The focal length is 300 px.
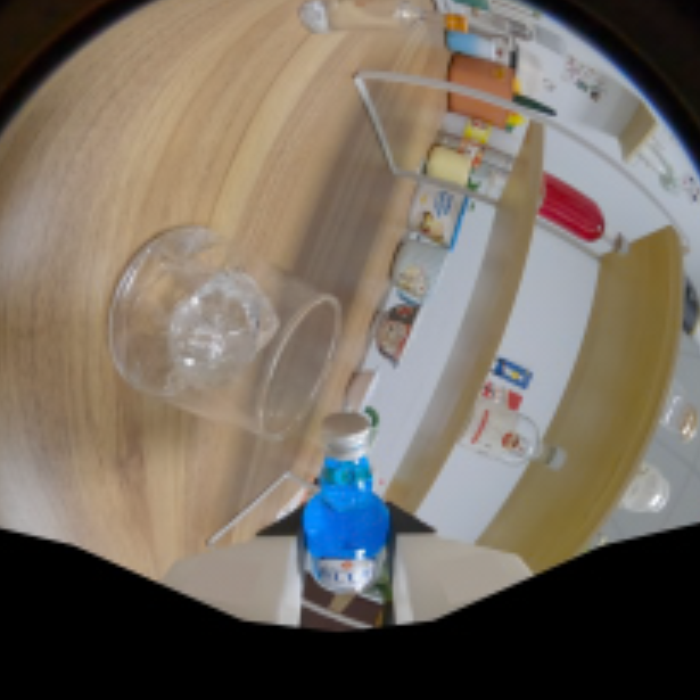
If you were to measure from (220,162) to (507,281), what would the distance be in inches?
6.63

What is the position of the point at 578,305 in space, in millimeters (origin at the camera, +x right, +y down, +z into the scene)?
(1640, -340, 1641)

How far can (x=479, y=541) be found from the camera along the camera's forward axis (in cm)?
34.5

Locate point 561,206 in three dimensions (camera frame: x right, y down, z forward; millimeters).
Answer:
(155, -106, 154)

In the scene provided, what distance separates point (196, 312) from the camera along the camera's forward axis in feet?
0.288

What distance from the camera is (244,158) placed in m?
0.128

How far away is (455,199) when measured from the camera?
0.489 meters

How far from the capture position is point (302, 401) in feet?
0.466

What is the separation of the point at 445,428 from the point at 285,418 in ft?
0.325

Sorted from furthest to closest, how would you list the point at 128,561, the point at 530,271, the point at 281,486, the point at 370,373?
the point at 530,271 → the point at 370,373 → the point at 281,486 → the point at 128,561

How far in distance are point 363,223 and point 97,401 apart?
0.326 metres

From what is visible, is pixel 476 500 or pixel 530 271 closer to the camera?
pixel 530 271

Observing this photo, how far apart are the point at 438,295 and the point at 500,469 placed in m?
1.343

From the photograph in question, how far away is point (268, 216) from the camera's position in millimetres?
173

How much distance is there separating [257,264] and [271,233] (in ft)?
0.302

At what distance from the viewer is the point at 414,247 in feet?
1.798

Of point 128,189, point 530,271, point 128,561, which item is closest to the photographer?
point 128,189

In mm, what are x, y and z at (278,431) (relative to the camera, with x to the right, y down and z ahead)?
(-30, 35, 120)

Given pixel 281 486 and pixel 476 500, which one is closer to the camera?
pixel 281 486

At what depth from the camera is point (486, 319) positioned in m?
0.177

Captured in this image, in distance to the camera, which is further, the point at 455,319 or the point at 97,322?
the point at 455,319

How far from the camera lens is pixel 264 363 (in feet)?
0.294

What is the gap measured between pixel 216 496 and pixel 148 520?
0.319 feet
